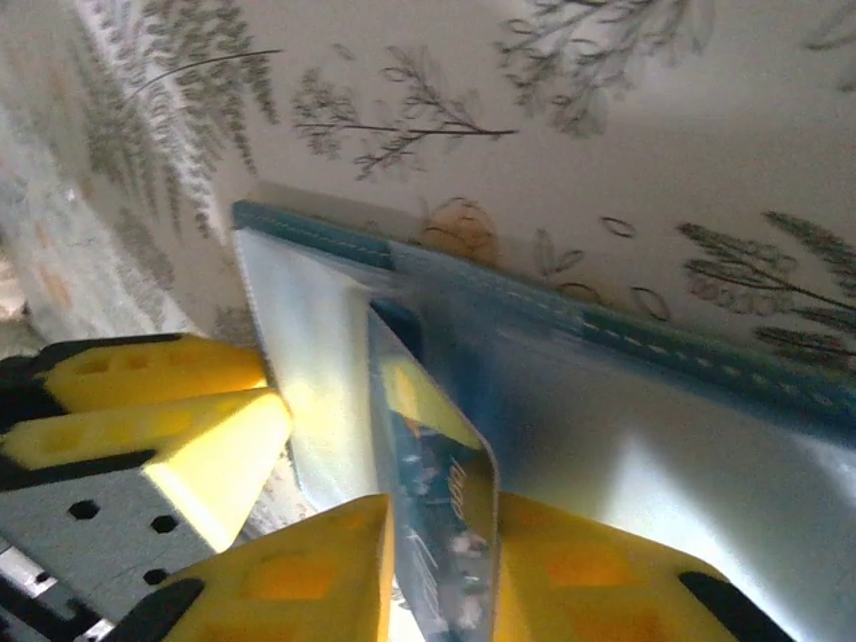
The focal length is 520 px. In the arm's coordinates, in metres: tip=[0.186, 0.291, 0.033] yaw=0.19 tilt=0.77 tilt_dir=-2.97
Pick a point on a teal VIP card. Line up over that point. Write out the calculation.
Teal VIP card: at (439, 468)
Going straight down, the gripper lands at: (445, 514)
Offset right in the image ≈ -0.002 m
Offset up in the image ≈ 0.009 m
Image right, in the arm's axes = (cos(yaw), sin(yaw)) = (cos(0.19), sin(0.19)) = (0.982, 0.189)
Image up, in the arm's axes = (-sin(yaw), cos(yaw)) = (-0.189, 0.982)
Move = offset right · image right + offset up · image up = -0.002 · (0.982, 0.189) + 0.009 · (-0.189, 0.982) = (-0.004, 0.008) m
Target = tip + move = (0.186, 0.291) + (-0.004, 0.008) = (0.182, 0.299) m
Distance to move = √((-0.004)² + 0.008²) = 0.009 m
Lined up before moving (within 0.02 m)? 0.009 < 0.02, so yes
